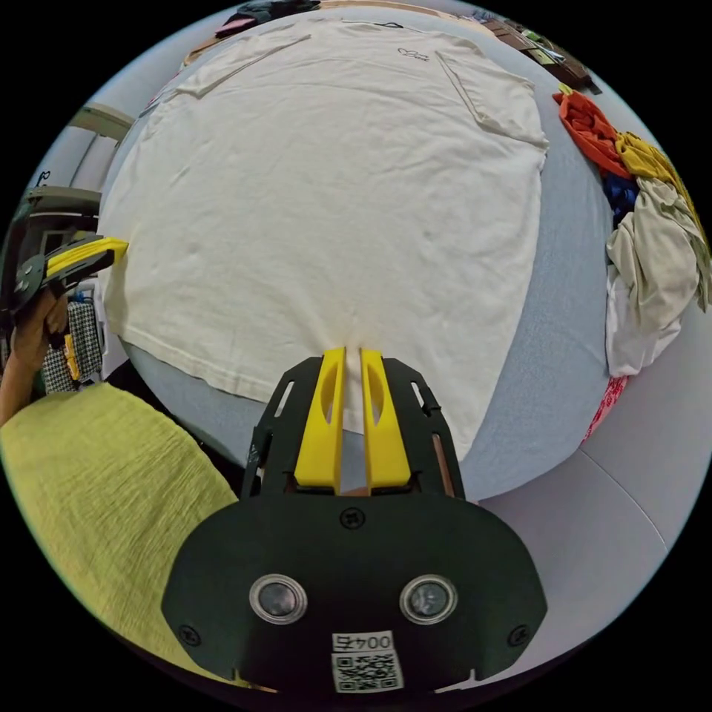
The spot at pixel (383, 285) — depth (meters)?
The camera is 0.200 meters from the spot at pixel (383, 285).
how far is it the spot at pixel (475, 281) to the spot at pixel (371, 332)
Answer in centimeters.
My estimate is 13.0 centimeters.
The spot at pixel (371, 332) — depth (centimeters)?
It's about 21.2 centimeters away.
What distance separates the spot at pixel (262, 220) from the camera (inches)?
That's 6.9 inches.
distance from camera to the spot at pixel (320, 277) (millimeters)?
Its depth is about 196 millimeters.
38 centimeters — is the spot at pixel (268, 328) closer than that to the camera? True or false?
True
